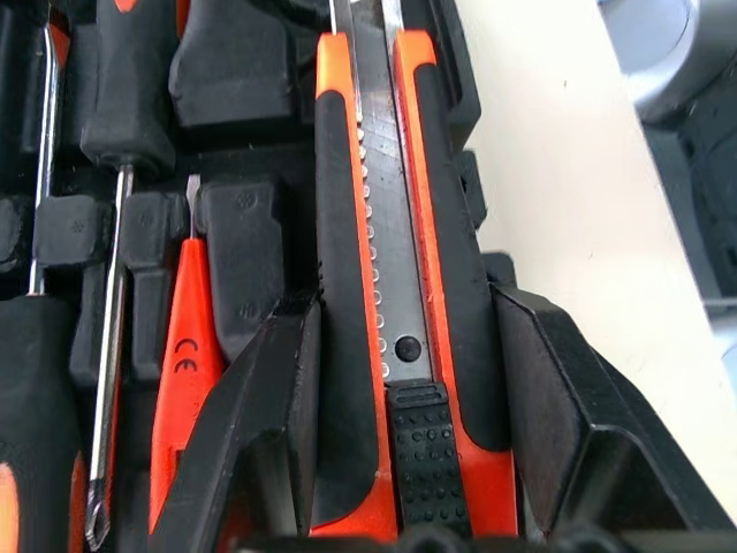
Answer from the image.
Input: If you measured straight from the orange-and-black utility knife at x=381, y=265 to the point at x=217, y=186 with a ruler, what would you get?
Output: 4.8 centimetres
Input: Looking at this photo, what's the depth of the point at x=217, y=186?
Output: 11.7 centimetres
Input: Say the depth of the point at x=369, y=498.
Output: 8.2 centimetres
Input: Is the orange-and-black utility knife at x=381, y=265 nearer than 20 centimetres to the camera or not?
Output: yes
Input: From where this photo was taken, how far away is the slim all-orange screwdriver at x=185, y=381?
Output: 10.3 centimetres
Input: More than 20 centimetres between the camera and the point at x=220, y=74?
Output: no
